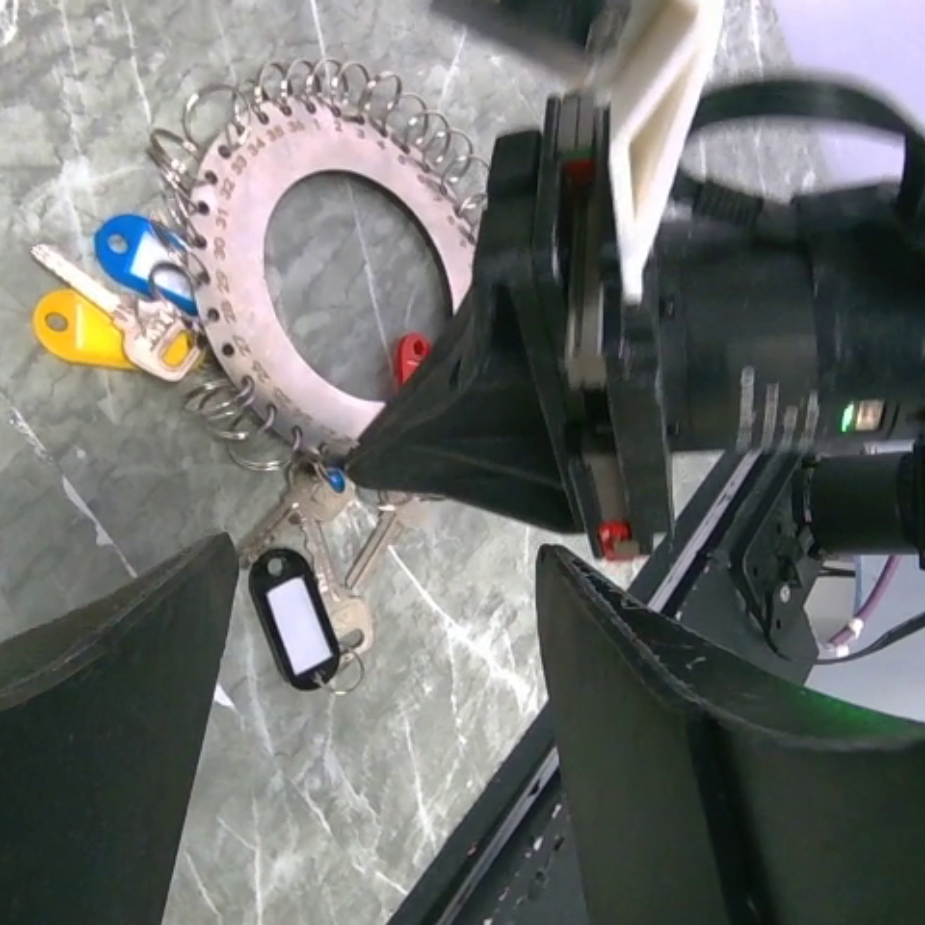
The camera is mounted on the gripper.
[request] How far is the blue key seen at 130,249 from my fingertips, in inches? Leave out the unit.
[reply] 5.4
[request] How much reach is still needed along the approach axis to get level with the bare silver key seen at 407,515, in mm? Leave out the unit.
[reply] 87
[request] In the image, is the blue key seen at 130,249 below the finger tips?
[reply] no
